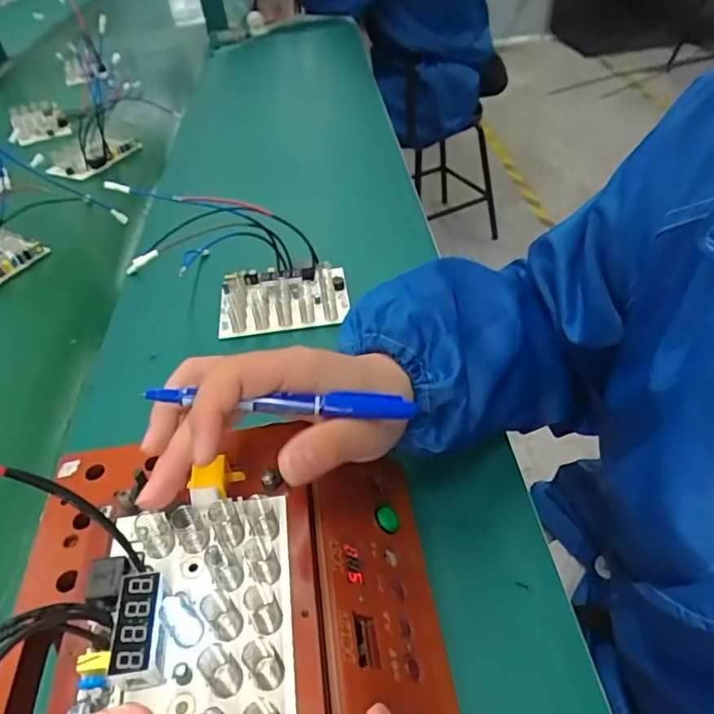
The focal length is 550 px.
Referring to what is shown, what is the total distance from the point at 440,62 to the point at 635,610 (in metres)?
1.72

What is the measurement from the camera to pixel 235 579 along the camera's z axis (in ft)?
0.85

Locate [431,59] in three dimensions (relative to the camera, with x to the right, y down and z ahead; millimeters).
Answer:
(229, -911, 1698)

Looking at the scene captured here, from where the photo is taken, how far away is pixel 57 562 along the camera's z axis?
0.956 feet

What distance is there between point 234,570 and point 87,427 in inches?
10.98

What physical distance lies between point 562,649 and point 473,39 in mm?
1833

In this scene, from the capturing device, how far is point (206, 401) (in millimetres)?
262

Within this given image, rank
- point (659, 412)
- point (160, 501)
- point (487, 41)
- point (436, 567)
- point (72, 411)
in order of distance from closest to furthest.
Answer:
point (160, 501) → point (659, 412) → point (436, 567) → point (72, 411) → point (487, 41)

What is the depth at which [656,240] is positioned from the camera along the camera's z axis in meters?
0.31

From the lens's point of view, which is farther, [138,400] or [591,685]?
[138,400]

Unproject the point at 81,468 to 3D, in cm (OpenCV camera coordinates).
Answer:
(-16.5, 6.7, 33.1)

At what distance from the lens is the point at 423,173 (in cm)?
236.3

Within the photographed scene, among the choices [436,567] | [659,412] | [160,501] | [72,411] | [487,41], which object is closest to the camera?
[160,501]

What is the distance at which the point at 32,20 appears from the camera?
1.18m

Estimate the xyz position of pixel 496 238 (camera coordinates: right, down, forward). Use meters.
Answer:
(0.572, -0.485, 2.266)

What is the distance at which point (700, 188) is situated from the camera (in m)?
0.28

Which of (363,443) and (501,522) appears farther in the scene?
(501,522)

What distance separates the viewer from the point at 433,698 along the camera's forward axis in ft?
0.90

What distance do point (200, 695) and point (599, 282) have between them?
330 millimetres

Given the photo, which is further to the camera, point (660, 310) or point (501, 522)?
point (501, 522)

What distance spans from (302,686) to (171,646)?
0.196 ft

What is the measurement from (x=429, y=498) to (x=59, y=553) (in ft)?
0.71

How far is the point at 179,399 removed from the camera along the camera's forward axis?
10.57 inches
